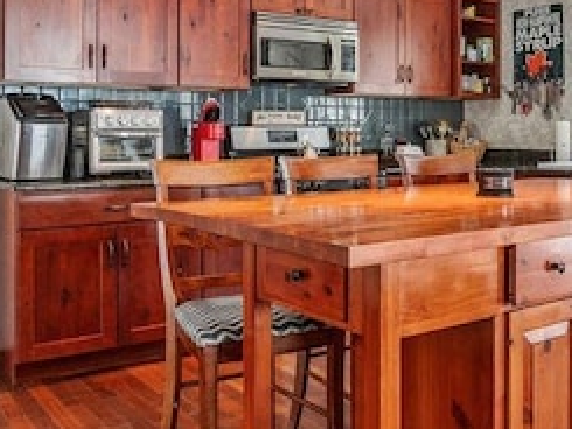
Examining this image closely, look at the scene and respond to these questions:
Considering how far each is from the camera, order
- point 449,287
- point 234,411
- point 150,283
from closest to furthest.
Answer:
point 449,287
point 234,411
point 150,283

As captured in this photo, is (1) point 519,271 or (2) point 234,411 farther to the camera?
(2) point 234,411

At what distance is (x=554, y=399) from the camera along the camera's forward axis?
1.92 m

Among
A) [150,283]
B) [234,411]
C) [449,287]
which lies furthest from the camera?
[150,283]

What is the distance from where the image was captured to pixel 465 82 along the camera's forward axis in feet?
17.8

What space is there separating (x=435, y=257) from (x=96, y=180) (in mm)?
2430

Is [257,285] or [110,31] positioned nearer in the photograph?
[257,285]

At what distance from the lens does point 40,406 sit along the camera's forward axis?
327 cm

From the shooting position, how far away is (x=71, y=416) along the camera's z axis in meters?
3.15

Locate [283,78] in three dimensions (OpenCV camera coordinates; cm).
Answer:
(-1, -80, 449)

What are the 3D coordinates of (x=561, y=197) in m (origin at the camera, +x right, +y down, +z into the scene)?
(0.84, -0.06, 2.33)

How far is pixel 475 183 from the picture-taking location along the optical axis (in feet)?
9.35

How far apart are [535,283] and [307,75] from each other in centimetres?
295

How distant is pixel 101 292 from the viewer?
3683 millimetres

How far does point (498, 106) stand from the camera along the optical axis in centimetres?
549

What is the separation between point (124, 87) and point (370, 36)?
1.65 metres

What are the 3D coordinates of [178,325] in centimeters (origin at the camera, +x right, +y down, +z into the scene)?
(-32, 33, 239)

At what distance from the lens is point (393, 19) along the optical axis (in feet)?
16.4

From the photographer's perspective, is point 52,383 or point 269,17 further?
point 269,17

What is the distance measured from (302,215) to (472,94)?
382 centimetres

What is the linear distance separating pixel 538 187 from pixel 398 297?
1359 millimetres

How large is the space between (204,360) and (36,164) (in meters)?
1.83

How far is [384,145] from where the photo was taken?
5.34 metres
